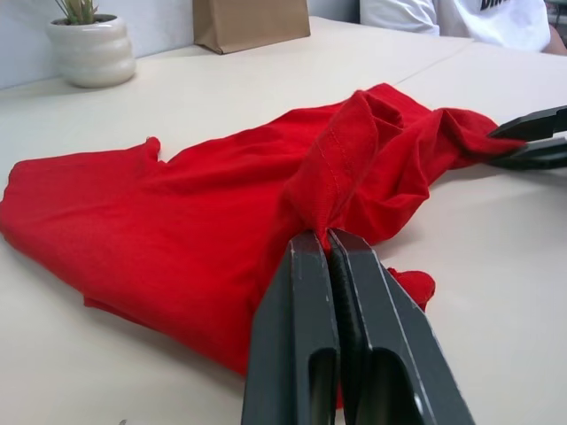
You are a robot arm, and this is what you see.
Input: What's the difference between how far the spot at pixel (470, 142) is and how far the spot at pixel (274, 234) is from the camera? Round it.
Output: 0.18 meters
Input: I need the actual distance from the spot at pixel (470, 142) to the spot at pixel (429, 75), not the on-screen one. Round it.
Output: 0.29 meters
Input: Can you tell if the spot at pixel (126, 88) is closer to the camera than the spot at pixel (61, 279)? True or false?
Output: False
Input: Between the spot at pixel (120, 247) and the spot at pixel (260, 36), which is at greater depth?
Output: The spot at pixel (260, 36)
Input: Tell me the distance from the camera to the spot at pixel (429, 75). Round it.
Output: 0.53 meters
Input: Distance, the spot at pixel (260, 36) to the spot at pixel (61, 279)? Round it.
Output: 0.59 meters
